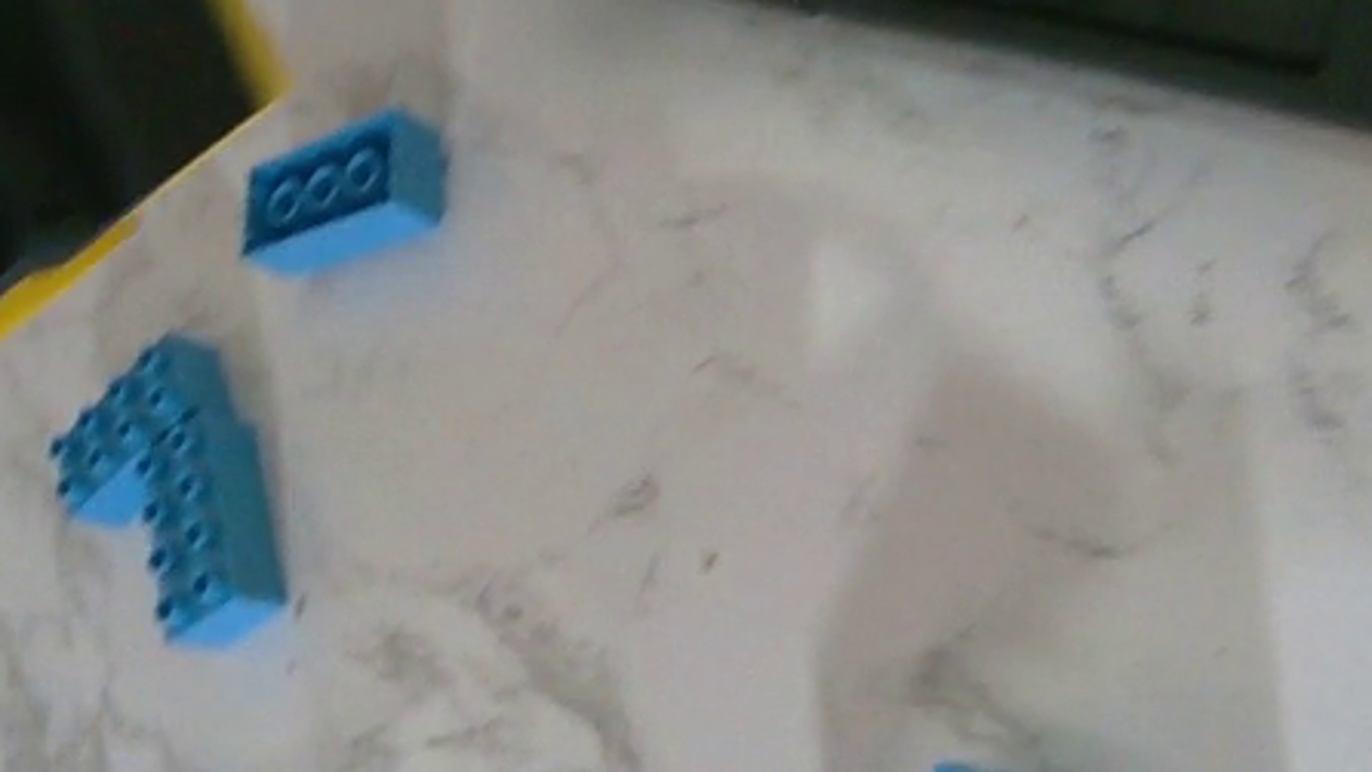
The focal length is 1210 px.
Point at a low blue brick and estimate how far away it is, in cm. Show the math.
Pixel: (216, 564)
Edge pixels: (197, 420), (227, 643)
Size in pixels = sqrt((227 - 197)^2 + (643 - 420)^2) = 225 px
Real size: about 6.7 cm
Depth = focal length * real size / size in pixels = 1210 * 6.7 / 225 = 36.0 cm
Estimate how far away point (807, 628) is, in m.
0.26
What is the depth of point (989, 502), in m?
0.25
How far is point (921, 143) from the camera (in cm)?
27.6
